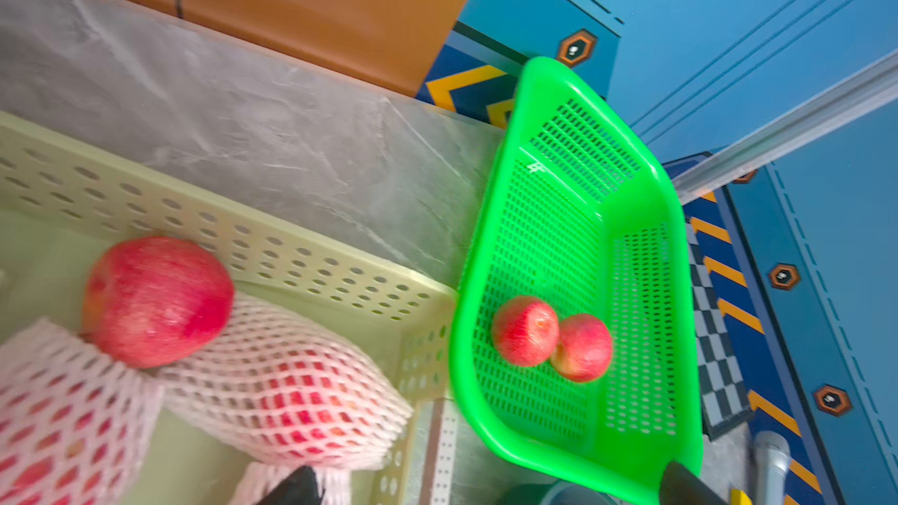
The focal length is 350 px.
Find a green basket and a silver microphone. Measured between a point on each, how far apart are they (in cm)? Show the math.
Green basket: pixel (581, 240), depth ≈ 46.2 cm
Silver microphone: pixel (773, 458), depth ≈ 53.6 cm
Gap across the image ≈ 43.5 cm
Depth gap = 53.6 − 46.2 = 7.4 cm
Total distance = √(gap across the image² + depth gap²) = √(43.5² + 7.4²) = 44.1 cm
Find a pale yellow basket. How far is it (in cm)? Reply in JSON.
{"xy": [81, 199], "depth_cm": 16.7}
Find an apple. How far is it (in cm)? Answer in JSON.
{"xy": [159, 291], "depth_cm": 16.3}
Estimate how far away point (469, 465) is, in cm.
28.9
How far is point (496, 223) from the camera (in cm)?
24.9
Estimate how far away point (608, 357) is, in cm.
33.3
